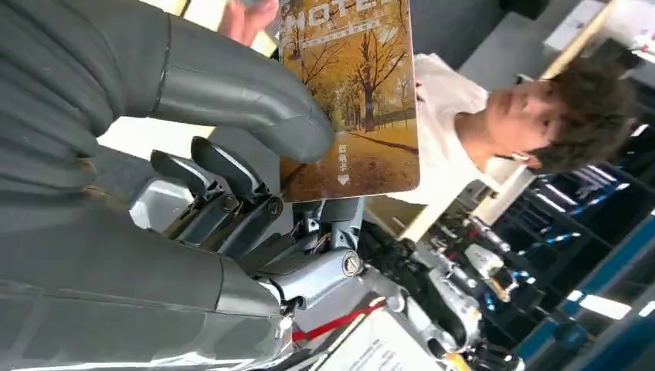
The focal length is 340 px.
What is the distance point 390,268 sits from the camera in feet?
5.964

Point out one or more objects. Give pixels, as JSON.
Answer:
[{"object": "card", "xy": [355, 92]}]

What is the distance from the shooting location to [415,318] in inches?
62.17
